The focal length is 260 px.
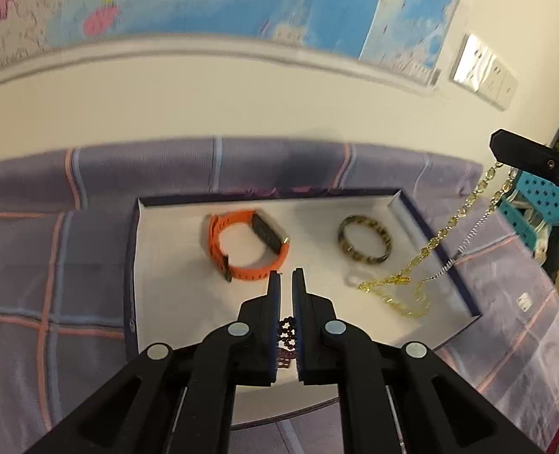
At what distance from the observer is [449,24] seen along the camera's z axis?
217 mm

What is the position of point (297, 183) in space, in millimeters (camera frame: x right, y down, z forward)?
(22, -54, 318)

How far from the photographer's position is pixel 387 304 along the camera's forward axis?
219 mm

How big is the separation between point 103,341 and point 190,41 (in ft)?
0.858

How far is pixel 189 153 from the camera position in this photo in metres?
0.255

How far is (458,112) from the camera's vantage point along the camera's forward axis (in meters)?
0.346

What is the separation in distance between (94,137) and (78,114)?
0.033 meters

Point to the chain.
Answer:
[434,241]

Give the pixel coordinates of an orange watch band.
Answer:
[246, 244]

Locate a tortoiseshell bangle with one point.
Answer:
[364,239]

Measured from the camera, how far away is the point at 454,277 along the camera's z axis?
0.751ft

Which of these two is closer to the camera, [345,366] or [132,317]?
[345,366]

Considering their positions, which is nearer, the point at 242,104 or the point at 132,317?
the point at 132,317

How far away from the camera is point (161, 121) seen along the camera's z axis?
23.7 cm

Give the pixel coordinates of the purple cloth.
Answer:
(40, 276)

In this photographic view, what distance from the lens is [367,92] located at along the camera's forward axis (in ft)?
0.928

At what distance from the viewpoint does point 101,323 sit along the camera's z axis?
15.3 cm

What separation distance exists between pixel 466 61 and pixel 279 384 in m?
0.478

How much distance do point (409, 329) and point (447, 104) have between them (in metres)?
0.354

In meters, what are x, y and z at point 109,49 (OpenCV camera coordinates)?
(-0.159, -0.160, 0.160)

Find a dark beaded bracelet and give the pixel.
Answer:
(287, 334)

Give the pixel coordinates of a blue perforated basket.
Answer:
[541,200]

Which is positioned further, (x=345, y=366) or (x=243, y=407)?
(x=243, y=407)
